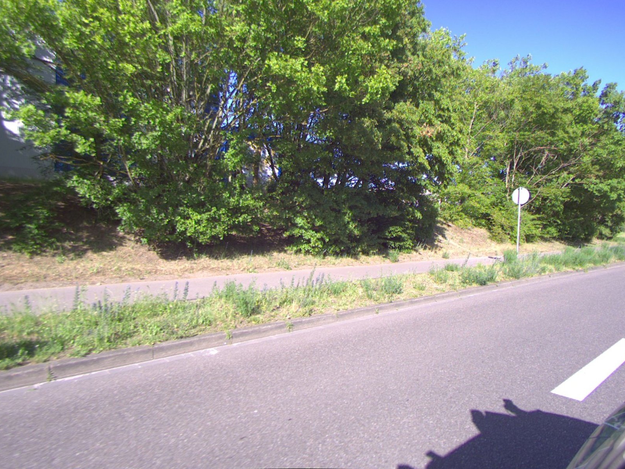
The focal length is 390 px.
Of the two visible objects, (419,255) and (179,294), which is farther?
(419,255)

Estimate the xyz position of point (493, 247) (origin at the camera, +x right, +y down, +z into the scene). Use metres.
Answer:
(9.88, 0.67, 21.47)

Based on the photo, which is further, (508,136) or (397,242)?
(508,136)

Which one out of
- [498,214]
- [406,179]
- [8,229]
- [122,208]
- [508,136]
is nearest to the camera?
[8,229]

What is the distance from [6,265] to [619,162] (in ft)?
100

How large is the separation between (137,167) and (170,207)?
1.52 m

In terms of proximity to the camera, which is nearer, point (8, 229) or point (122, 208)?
point (8, 229)

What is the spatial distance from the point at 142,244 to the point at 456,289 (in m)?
8.14

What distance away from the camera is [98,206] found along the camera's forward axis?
36.3ft

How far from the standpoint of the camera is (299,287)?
8137mm

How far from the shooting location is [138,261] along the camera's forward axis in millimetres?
9507

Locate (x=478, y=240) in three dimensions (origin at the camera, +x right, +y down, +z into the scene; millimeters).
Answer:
(9543, 322, 22499)

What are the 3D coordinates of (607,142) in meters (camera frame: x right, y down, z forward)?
(18.64, -5.62, 24.91)

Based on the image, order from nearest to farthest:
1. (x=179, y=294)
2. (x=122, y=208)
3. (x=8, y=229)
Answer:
(x=179, y=294) < (x=8, y=229) < (x=122, y=208)

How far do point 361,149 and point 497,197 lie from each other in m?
18.8

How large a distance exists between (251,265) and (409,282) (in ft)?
13.8

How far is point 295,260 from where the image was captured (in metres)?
12.0

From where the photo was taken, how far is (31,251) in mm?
8718

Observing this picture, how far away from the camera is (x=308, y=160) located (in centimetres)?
1159

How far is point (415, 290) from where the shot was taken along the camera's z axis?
8.66 meters

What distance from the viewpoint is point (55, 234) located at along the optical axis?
9.51 m

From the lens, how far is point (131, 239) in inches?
412

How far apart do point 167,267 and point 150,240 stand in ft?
5.58
